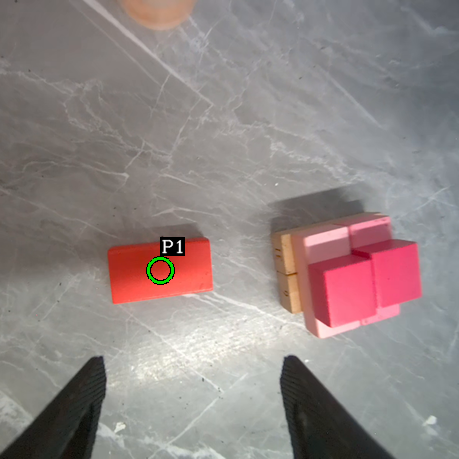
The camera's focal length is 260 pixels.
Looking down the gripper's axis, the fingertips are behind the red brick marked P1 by 6.4 cm.
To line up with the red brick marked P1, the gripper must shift left.
